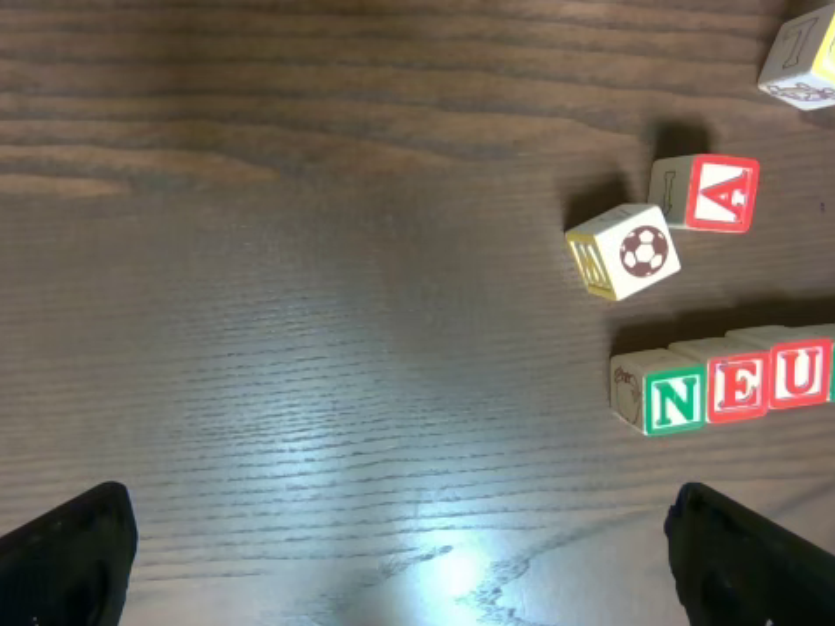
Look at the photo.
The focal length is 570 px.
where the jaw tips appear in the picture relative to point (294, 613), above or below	above
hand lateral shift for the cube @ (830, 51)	right 176 millimetres
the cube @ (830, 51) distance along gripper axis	181 millimetres
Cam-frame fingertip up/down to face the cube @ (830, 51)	up
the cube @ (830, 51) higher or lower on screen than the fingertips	higher
